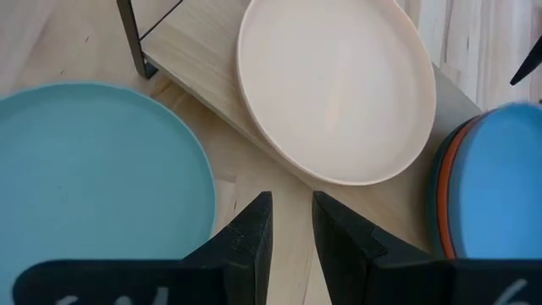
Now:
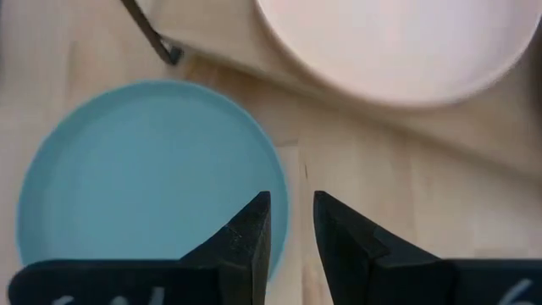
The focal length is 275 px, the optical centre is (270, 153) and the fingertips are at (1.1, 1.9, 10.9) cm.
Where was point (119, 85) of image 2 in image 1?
[83, 80]
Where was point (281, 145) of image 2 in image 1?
[220, 178]
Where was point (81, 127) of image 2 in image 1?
[28, 108]
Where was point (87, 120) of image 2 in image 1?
[37, 103]
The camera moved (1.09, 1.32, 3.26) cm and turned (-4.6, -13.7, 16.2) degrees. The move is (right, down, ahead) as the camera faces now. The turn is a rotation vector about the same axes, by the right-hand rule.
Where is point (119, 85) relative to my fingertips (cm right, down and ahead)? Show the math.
Same point in image 1: (83, 80)
Lens distortion: small
With the camera's turn undone = (83, 80) rotated by (4.6, 13.7, -16.2) degrees = (151, 108)
Parallax in x = 151 - 119 = 32 px
Pixels from centre = 151 - 270 = -119 px
Depth = (focal length * move right - pixels from centre * move ahead) / parallax = (275 * 1.09 - (-119) * 3.26) / 32 = (299.75 - (-387.94)) / 32 = 687.69 / 32 = 21.5 cm
Right of the camera = (x - centre x) * depth / focal length = (119 - 270) * 21.5 / 275 = -11.8 cm
Down from the camera = (y - centre y) * depth / focal length = (85 - 153) * 21.5 / 275 = -5.3 cm
From the fingertips = (right, down, depth) - fingertips = (-11.8, -5.3, 21.5) - (1.1, 1.9, 10.9) = (-12.9, -7.2, 10.6) cm
Between the fingers? no
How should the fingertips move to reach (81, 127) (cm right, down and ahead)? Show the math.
Same point in image 1: (28, 108)
Lens distortion: small
With the camera's turn undone = (28, 108) rotated by (4.6, 13.7, -16.2) degrees = (119, 145)
Parallax in x = 119 - 81 = 38 px
Pixels from centre = 119 - 270 = -151 px
Depth = (focal length * move right - pixels from centre * move ahead) / parallax = (275 * 1.09 - (-151) * 3.26) / 38 = (299.75 - (-492.26)) / 38 = 792.01 / 38 = 20.8 cm
Right of the camera ≈ -14.5 cm
Down from the camera ≈ -2.0 cm
From the fingertips = (right, down, depth) - fingertips = (-14.5, -2.0, 20.8) - (1.1, 1.9, 10.9) = (-15.6, -3.9, 9.9) cm
Between the fingers? no
